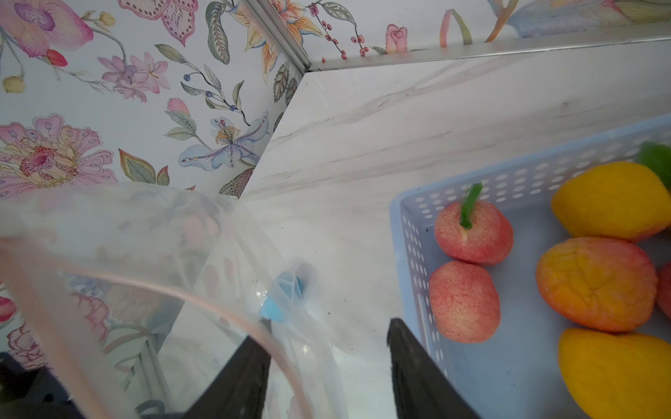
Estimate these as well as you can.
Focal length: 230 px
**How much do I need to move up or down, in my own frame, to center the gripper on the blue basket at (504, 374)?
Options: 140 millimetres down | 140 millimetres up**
140 millimetres down

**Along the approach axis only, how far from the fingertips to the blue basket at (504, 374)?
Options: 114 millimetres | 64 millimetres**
64 millimetres

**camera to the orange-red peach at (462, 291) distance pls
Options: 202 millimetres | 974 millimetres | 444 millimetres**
202 millimetres

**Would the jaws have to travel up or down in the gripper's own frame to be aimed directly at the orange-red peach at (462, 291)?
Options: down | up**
down

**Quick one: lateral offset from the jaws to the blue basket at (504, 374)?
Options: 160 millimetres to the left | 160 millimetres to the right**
160 millimetres to the right

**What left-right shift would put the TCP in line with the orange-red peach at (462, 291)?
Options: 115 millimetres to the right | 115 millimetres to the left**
115 millimetres to the right

